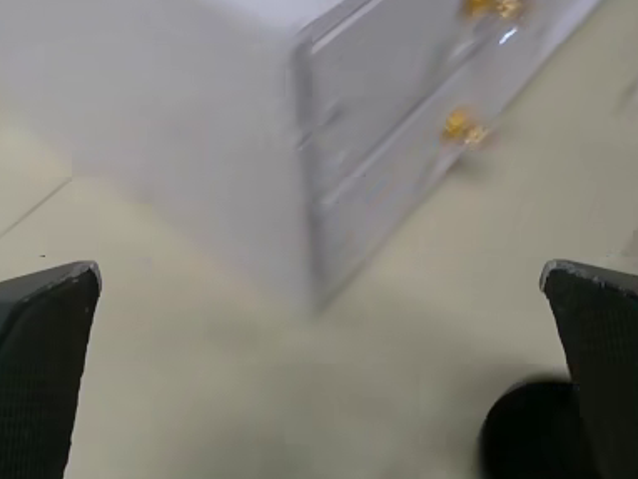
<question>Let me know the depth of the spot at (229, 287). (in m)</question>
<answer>0.243</answer>
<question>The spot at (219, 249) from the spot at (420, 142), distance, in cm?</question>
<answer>8.0</answer>
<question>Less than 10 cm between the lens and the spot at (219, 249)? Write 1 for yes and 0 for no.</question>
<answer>0</answer>
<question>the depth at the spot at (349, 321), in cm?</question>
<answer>23.5</answer>
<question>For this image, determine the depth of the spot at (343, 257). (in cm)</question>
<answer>21.9</answer>
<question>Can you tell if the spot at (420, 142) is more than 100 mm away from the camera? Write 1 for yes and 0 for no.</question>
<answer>1</answer>
